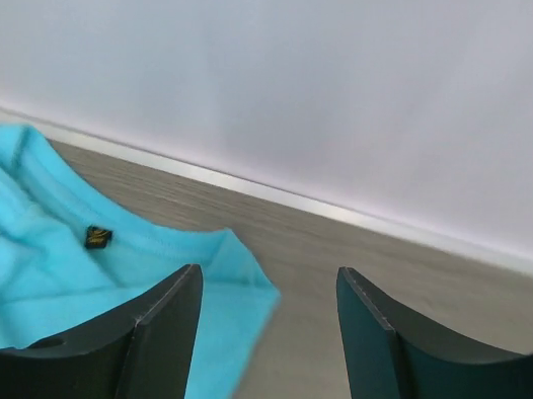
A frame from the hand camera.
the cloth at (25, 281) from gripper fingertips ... 17.6 centimeters
